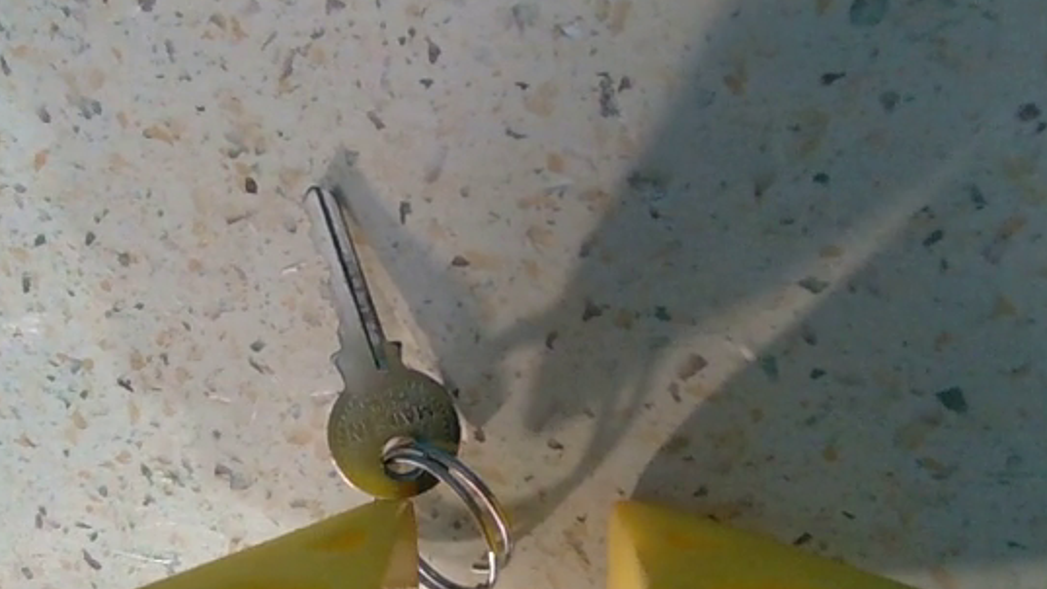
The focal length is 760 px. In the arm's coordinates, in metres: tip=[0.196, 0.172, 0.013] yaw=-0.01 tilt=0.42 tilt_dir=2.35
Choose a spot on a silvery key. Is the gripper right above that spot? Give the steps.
Silvery key: pixel (385, 420)
Spot straight below the gripper: (514, 529)
Error right in the picture ≈ -0.015 m
Error up in the picture ≈ 0.015 m
Picture right, in the arm's axes = (cos(yaw), sin(yaw)) = (cos(-0.01), sin(-0.01)) = (1.000, -0.010)
Picture up, in the arm's axes = (-sin(yaw), cos(yaw)) = (0.010, 1.000)
Move = error right × picture right + error up × picture up = -0.015 × (1.000, -0.010) + 0.015 × (0.010, 1.000) = (-0.015, 0.015) m
Target = tip + move = (0.196, 0.172) + (-0.015, 0.015) = (0.181, 0.187) m
Length of the move = √((-0.015)² + 0.015²) = 0.021 m
Lined up (within 0.02 m)? 0.021 ≥ 0.02, so no
